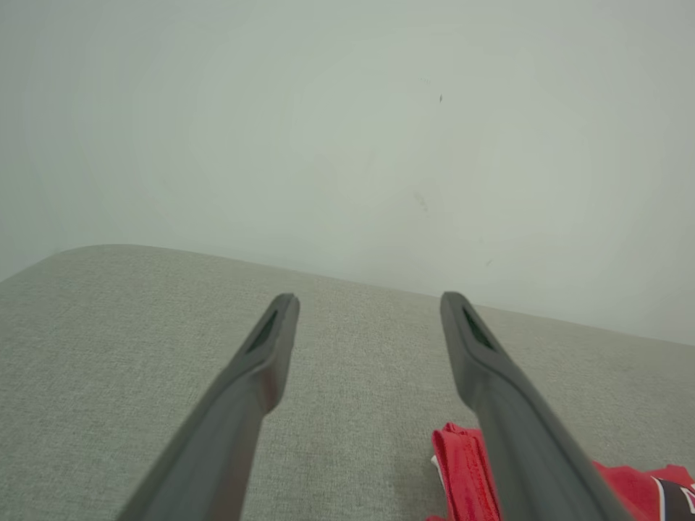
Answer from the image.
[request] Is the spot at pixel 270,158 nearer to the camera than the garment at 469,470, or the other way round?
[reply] garment at 469,470
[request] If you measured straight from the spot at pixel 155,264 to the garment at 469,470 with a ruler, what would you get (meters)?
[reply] 0.371
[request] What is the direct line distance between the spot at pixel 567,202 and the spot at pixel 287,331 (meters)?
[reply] 0.675
